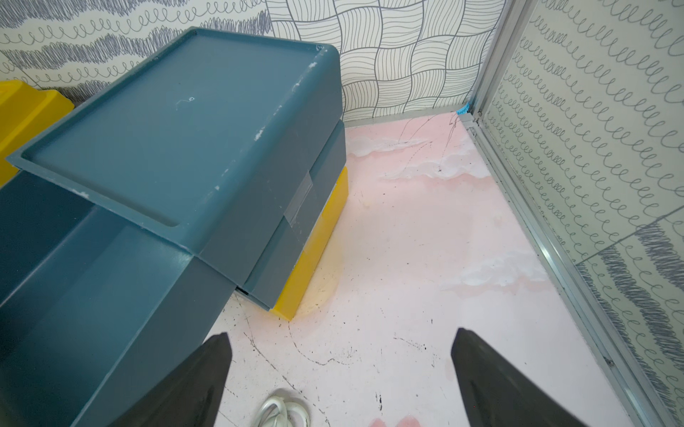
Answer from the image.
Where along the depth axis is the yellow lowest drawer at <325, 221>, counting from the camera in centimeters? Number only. 32.3
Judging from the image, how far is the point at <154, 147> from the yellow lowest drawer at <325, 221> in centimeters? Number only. 19.8
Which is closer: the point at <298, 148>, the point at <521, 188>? point at <298, 148>
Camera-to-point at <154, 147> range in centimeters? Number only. 17.2
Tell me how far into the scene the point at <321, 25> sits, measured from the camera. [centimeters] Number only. 38.8
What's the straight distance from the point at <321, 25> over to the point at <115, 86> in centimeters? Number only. 30.1
